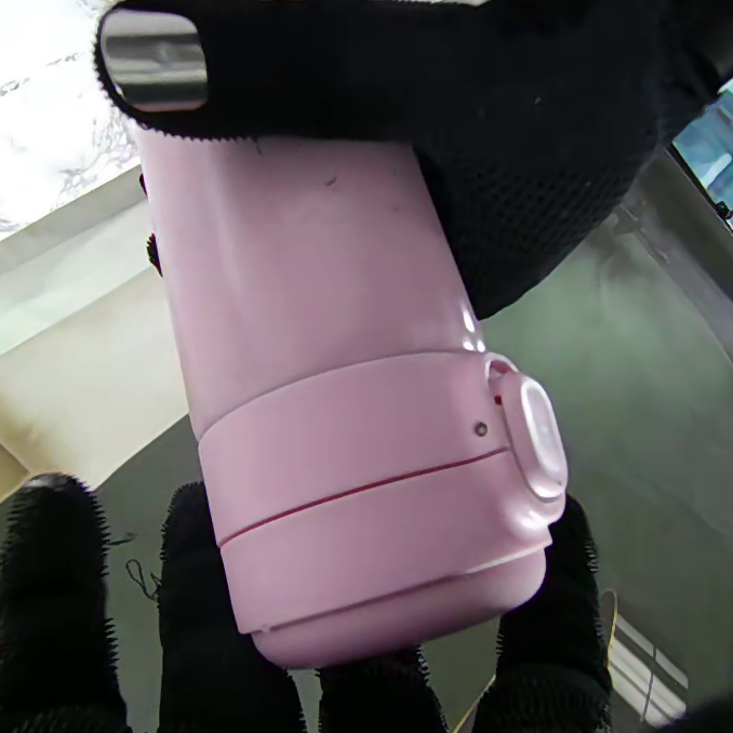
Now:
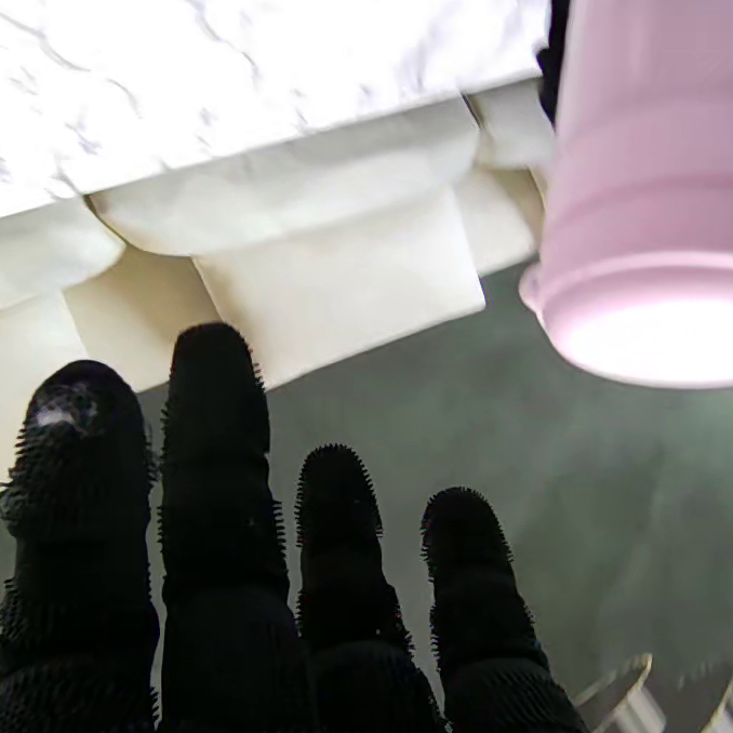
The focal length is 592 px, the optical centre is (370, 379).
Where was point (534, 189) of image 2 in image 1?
hidden
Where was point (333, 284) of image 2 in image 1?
[123, 362]
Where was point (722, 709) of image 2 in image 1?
[613, 637]
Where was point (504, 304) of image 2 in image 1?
hidden
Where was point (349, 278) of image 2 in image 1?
[140, 349]
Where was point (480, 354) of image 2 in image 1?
hidden
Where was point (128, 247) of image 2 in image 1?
out of view
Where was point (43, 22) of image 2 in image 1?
out of view
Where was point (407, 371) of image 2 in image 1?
hidden
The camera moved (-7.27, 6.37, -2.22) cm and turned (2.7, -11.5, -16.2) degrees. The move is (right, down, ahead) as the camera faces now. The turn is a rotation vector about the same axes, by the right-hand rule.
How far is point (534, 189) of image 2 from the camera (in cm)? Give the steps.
Same point in image 1: hidden, so can't triangulate
Depth by eye: about 75.2 cm
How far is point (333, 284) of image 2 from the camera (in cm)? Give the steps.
Same point in image 1: (123, 362)
Lens distortion: small
Without the rotation = (123, 362) rotated by (-2.7, 11.5, 16.2) degrees = (262, 342)
Shift in x = 262 - 333 = -71 px
Pixels from centre = 262 - 370 = -108 px
Depth = (focal length * move right - pixels from centre * move ahead) / shift = (592 * (-7.27) - (-108) * (-2.22)) / (-71) = (-4303.84 - 239.76) / (-71) = -4543.6 / (-71) = 64.0 cm
